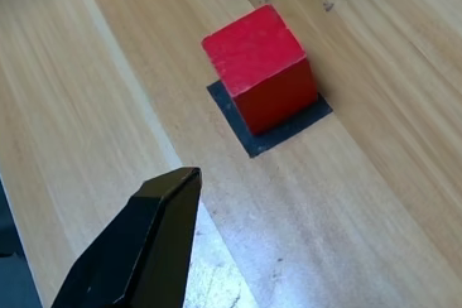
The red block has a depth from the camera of 8.8 in.
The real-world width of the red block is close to 1.5 in.
